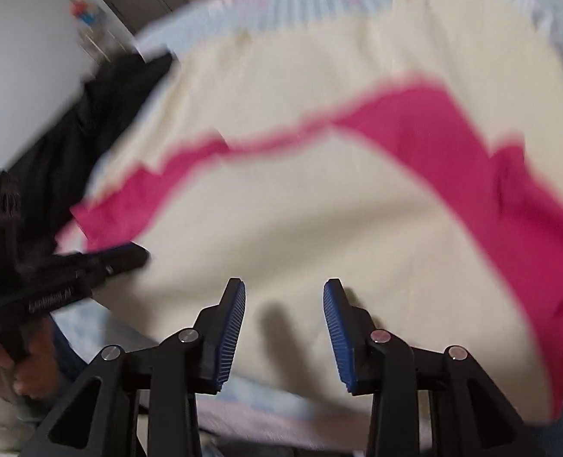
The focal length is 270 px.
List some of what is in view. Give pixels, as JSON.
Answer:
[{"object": "pink garment", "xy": [476, 178]}]

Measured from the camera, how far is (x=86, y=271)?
5.96 inches

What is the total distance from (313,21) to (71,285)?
49.3cm

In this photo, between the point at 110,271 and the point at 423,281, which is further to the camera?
the point at 110,271

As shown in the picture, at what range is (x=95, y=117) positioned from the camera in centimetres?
45.0

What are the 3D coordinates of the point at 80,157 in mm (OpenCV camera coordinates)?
(-408, -142, 410)

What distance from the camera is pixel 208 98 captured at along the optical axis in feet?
1.121

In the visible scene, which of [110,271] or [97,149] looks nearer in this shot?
[110,271]

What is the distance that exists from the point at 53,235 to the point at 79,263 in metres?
0.359

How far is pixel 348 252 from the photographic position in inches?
5.93

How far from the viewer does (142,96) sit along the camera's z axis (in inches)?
19.29

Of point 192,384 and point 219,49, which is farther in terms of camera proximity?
point 219,49

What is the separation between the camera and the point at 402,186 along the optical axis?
15.1 centimetres

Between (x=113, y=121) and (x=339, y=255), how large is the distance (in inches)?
22.13

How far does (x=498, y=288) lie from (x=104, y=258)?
0.819ft

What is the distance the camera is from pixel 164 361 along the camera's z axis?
6.3 centimetres

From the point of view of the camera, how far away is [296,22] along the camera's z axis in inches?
14.52

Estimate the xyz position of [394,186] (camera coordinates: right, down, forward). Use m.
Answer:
(0.070, -0.026, 0.153)
